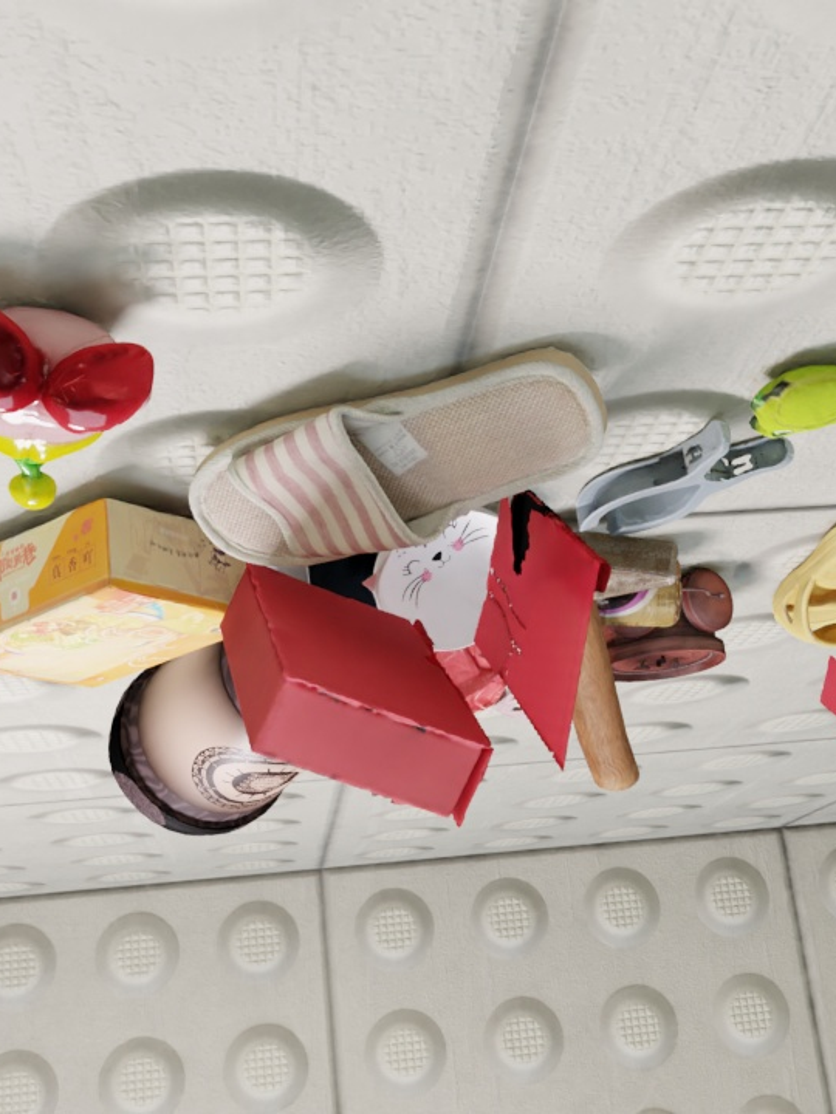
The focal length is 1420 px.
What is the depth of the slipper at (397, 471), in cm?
84.2
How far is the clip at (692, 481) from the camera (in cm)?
100.5
